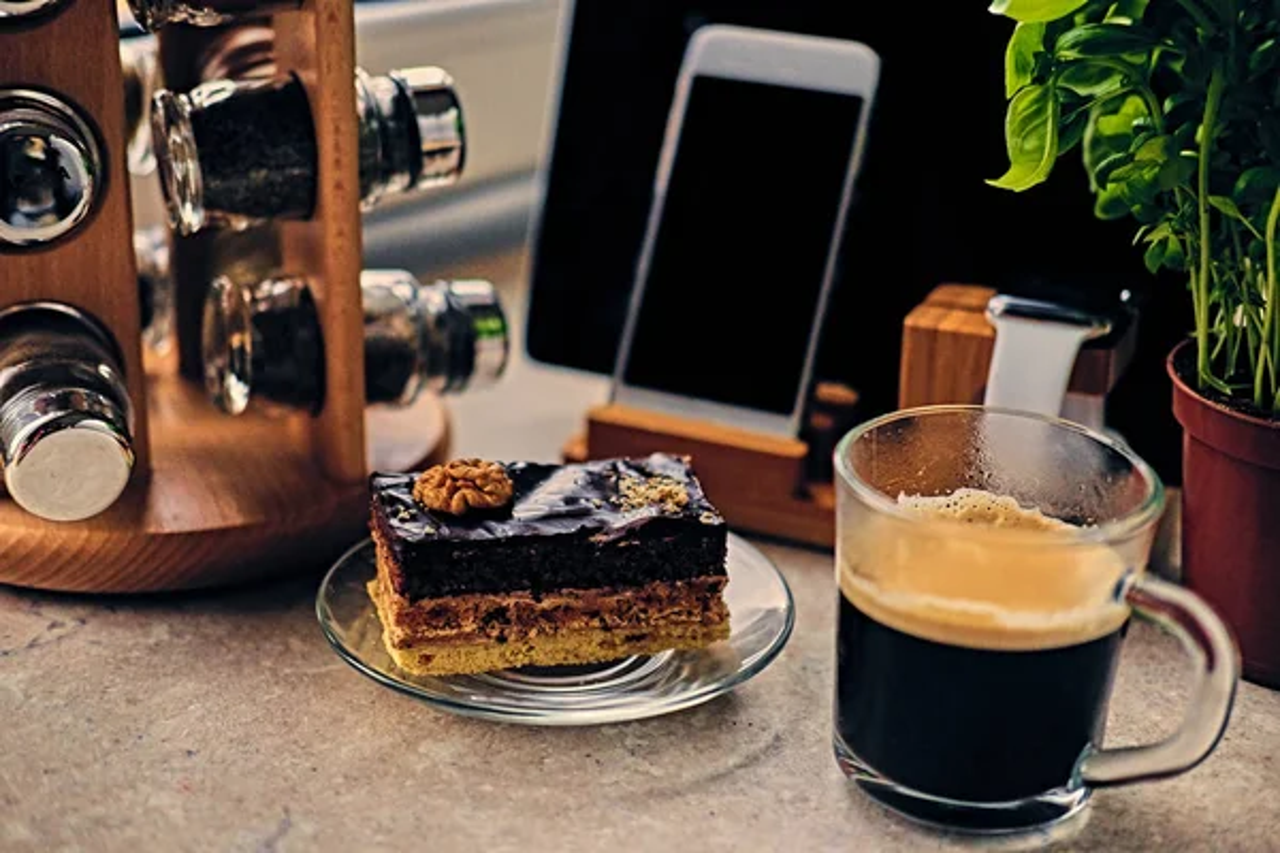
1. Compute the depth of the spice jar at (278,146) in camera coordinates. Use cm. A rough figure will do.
82 cm.
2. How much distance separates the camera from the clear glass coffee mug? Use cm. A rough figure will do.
68 cm.
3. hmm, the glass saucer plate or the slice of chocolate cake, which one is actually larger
The glass saucer plate.
